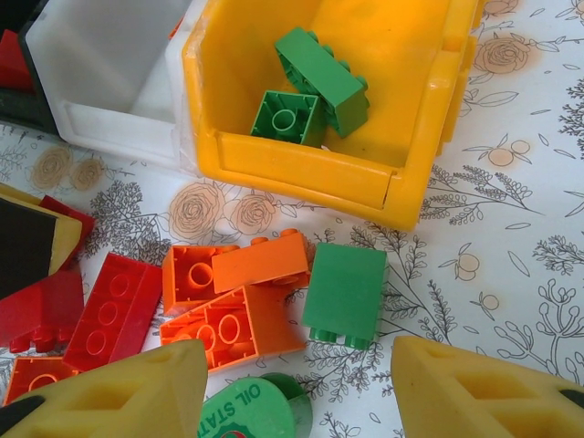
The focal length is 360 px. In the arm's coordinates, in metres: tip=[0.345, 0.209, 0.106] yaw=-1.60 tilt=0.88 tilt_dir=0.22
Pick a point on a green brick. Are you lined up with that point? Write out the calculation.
Green brick: at (345, 292)
Going straight down, the gripper lands at: (352, 361)
Offset right in the picture ≈ 0.004 m
Offset up in the picture ≈ 0.027 m
Picture right, in the arm's axes = (cos(yaw), sin(yaw)) = (cos(-1.60), sin(-1.60)) = (-0.029, -1.000)
Picture up, in the arm's axes = (-sin(yaw), cos(yaw)) = (1.000, -0.029)
Move = offset right * picture right + offset up * picture up = 0.004 * (-0.029, -1.000) + 0.027 * (1.000, -0.029) = (0.027, -0.005) m
Goal = tip + move = (0.345, 0.209) + (0.027, -0.005) = (0.372, 0.204) m
Length of the move = sqrt(0.027^2 + (-0.005)^2) = 0.027 m
Lined up (within 0.02 m)? 0.027 >= 0.02, so no
